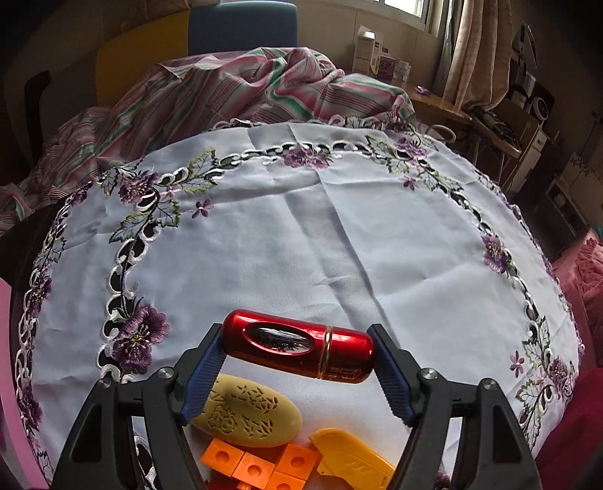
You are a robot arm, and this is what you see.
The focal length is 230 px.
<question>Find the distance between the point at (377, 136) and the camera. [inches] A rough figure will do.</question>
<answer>Approximately 13 inches.</answer>
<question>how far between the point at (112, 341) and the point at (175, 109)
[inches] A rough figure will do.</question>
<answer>Estimated: 18 inches.</answer>
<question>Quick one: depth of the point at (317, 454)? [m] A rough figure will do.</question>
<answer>Looks like 0.10 metres.</answer>
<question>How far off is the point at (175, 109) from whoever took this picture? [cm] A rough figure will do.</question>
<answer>36 centimetres.</answer>
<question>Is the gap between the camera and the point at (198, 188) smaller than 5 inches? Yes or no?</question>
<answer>No.</answer>
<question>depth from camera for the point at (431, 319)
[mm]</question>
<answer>Depth: 171 millimetres.</answer>
